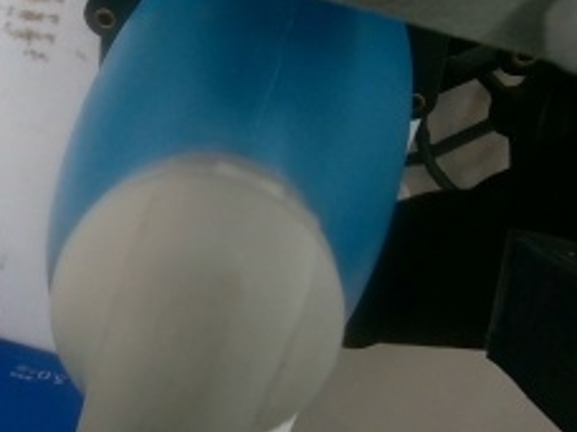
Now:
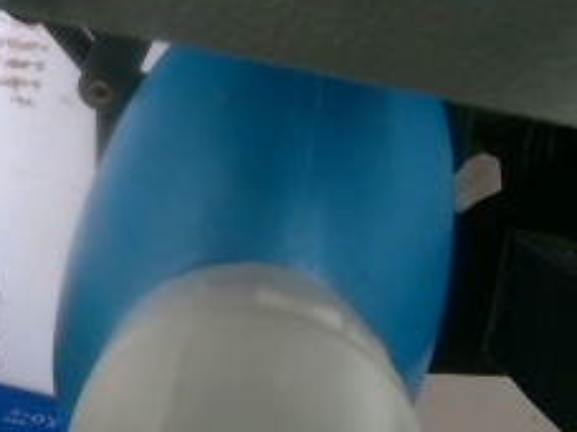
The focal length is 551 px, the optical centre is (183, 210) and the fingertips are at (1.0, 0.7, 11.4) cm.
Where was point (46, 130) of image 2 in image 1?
[59, 85]
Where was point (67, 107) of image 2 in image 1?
[80, 62]
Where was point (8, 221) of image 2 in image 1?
[18, 176]
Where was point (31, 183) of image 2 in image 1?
[41, 139]
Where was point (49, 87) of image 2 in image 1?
[63, 41]
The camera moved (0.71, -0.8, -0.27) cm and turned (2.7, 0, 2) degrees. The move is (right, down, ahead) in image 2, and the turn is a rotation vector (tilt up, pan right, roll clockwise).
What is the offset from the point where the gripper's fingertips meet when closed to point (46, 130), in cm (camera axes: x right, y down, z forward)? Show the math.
Match in image 1: (59, 85)
Lens distortion: small
Corrected for the turn = (59, 85) rotated by (-2.7, 0, -2) degrees = (56, 116)
Disparity in y = 116 - 130 = -14 px
Pixels from centre = 116 - 210 = -94 px
Depth = (focal length · move down - pixels from centre · move ahead) / disparity = (551 · (-0.8) - (-94) · (-0.27)) / (-14) = (-440.8 - 25.38) / (-14) = -466.18 / (-14) = 33.3 cm
Right of the camera = (x - centre x) · depth / focal length = (46 - 183) · 33.3 / 551 = -8.3 cm
Down from the camera = (y - centre y) · depth / focal length = (130 - 210) · 33.3 / 551 = -4.8 cm
Offset = (right, down, depth) - fingertips = (-8.3, -4.8, 33.3) - (1.0, 0.7, 11.4) = (-9.3, -5.5, 21.9) cm
Between the fingers? no
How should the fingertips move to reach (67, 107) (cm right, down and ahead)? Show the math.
Match in image 1: (80, 62)
Lens distortion: small
Corrected for the turn = (80, 62) rotated by (-2.7, 0, -2) degrees = (77, 93)
Disparity in y = 93 - 107 = -14 px
Pixels from centre = 93 - 210 = -117 px
Depth = (focal length · move down - pixels from centre · move ahead) / disparity = (551 · (-0.8) - (-117) · (-0.27)) / (-14) = (-440.8 - 31.59) / (-14) = -472.39 / (-14) = 33.7 cm
Right of the camera = (x - centre x) · depth / focal length = (67 - 183) · 33.7 / 551 = -7.1 cm
Down from the camera = (y - centre y) · depth / focal length = (107 - 210) · 33.7 / 551 = -6.3 cm
Offset = (right, down, depth) - fingertips = (-7.1, -6.3, 33.7) - (1.0, 0.7, 11.4) = (-8.1, -7.0, 22.3) cm
Between the fingers? no
